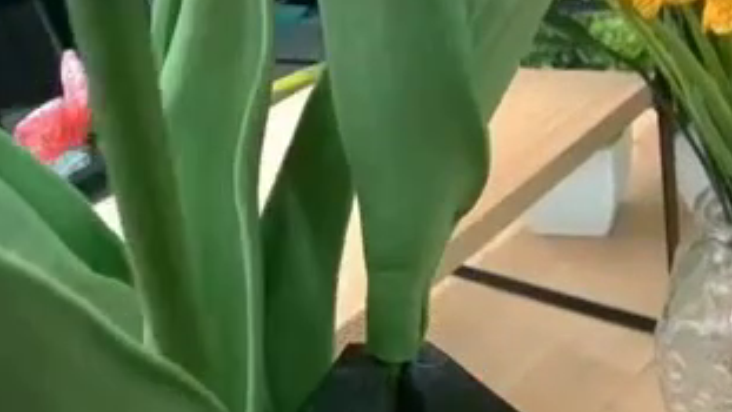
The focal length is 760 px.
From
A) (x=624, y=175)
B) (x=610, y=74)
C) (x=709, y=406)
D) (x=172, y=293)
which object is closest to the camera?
(x=172, y=293)

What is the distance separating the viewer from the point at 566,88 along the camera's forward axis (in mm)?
368

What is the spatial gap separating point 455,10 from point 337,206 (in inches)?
1.25

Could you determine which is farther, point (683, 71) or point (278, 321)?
point (683, 71)

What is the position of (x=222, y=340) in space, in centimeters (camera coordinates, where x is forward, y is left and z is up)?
(9.7, 1.9, -1.7)

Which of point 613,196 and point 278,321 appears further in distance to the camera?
point 613,196

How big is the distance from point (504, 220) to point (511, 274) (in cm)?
22.8

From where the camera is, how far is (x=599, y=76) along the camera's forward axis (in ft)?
1.214

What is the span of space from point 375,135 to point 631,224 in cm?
46.6

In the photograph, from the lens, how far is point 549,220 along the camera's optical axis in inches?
21.17

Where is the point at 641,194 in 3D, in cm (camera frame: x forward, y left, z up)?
(55.6, -19.2, 0.7)

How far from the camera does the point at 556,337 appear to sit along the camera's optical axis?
44.6 cm

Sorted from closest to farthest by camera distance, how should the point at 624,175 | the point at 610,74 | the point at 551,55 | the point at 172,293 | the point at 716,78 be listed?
the point at 172,293, the point at 716,78, the point at 610,74, the point at 551,55, the point at 624,175

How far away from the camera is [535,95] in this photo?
368mm

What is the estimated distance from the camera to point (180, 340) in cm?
9.2

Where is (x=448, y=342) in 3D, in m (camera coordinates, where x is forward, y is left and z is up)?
(0.466, -0.049, -0.084)

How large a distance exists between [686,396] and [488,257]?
23.8 cm

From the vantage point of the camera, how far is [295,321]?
11.0cm

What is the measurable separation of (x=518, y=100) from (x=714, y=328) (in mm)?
136

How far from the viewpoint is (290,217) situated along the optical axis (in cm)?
11.0

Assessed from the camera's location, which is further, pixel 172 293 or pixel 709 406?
pixel 709 406

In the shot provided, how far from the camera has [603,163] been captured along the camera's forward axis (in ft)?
1.612

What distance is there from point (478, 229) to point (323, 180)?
183 mm
